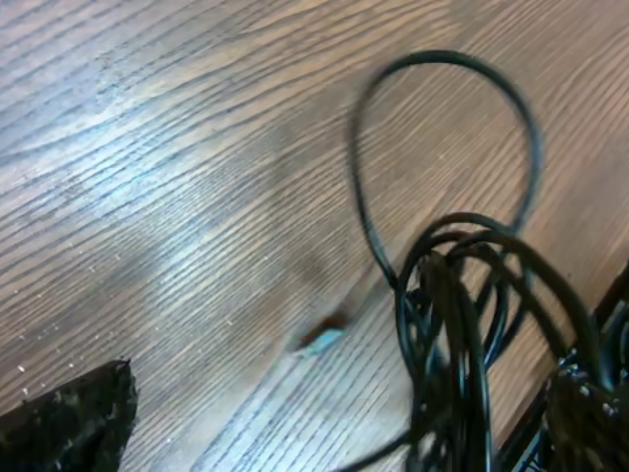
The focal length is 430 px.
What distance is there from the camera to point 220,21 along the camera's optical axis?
0.251 meters

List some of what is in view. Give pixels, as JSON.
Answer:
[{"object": "cables", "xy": [460, 308]}]

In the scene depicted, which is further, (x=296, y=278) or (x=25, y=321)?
(x=296, y=278)

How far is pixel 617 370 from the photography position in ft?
1.127

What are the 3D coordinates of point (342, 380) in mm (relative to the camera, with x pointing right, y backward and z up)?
(19, -281, -96)

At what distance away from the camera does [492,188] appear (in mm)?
342

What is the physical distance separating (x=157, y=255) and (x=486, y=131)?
267 mm

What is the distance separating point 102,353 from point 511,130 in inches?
13.39

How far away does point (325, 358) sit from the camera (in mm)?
275

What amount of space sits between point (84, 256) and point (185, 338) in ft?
0.218

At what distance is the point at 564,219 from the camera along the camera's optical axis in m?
0.381

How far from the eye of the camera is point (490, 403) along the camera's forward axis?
338 millimetres

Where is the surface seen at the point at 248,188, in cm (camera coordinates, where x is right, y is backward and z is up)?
(-3.9, -25.6, 2.8)

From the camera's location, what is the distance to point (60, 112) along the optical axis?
21.8cm

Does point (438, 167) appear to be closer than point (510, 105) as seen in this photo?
Yes

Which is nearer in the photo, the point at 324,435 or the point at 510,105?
the point at 324,435

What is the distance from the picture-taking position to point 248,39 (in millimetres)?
258

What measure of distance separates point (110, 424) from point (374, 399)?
0.754ft
